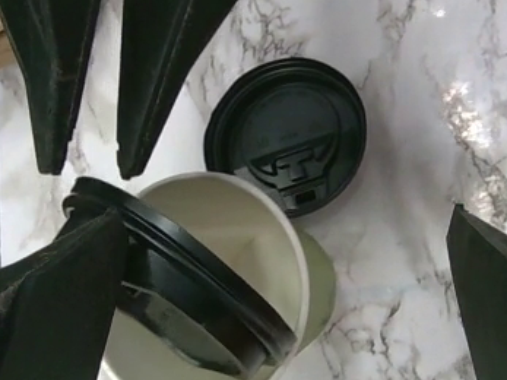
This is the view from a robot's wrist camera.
What's the along-axis gap between the gripper tips and the cup?
Answer:
Approx. 50 millimetres
distance gripper fingertips→the lid near column 285, row 130?
Answer:
Approx. 178 millimetres
Estimate the left/right move needed to align the gripper with the cup.
Answer:
Left by 28 millimetres
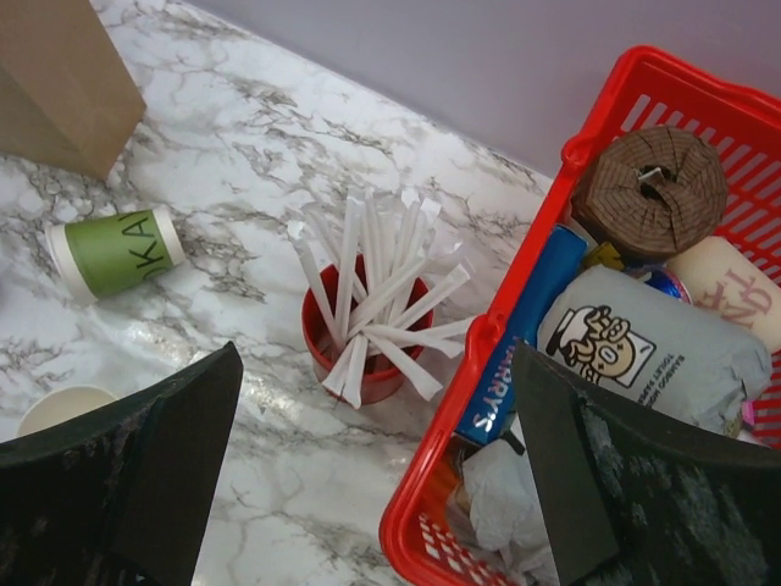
What's the along-axis gap between the gripper tips and the cup near column 104, row 255?
Answer:
Approx. 250 millimetres
Estimate the left/right move needed to align the gripper with the cup near column 104, row 255.
Answer:
Left by 275 millimetres
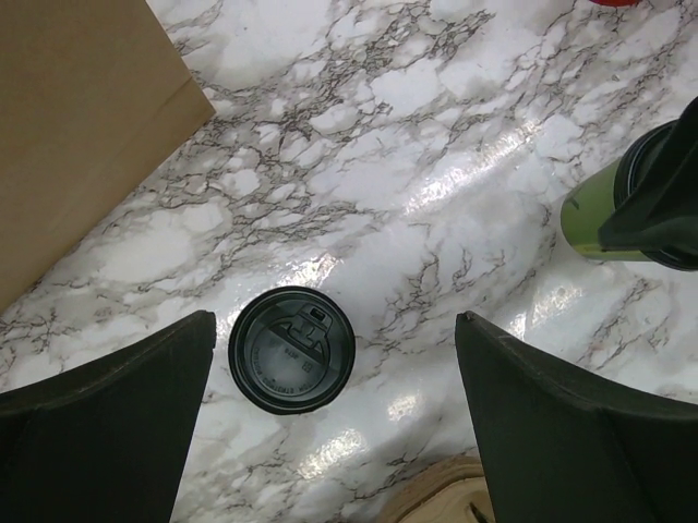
What's the along-axis gap between the gripper tips and the black lid near column 291, row 349?
Answer:
Approx. 77 millimetres
Estimate the left/right move needed to align the gripper with the black lid near column 291, row 349.
Answer:
Left by 39 millimetres
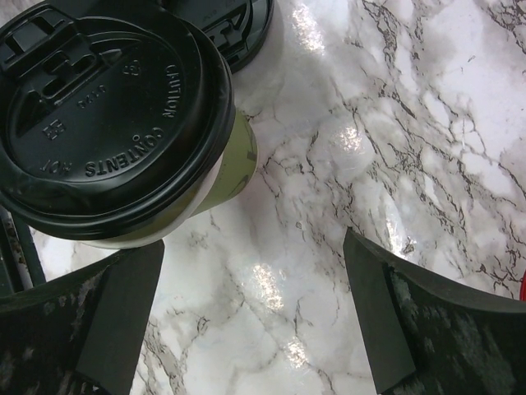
What's the along-axis gap between the gripper tips and the lid near column 117, row 107?
Answer:
Approx. 7 millimetres
Estimate the left/right move needed to align the gripper with the lid near column 117, row 107.
Answer:
Left by 40 millimetres
